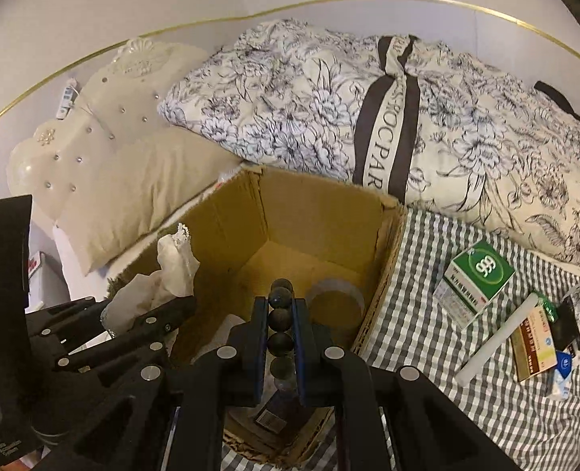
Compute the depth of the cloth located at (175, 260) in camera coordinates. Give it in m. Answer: 0.161 meters
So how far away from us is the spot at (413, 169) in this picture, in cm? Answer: 41.6 centimeters
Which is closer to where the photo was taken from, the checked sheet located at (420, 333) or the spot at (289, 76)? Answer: the checked sheet located at (420, 333)
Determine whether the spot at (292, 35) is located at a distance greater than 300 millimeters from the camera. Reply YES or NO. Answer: YES
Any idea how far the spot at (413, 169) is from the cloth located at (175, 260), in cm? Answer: 42.9 centimeters
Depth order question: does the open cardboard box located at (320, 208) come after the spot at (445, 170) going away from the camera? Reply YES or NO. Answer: NO
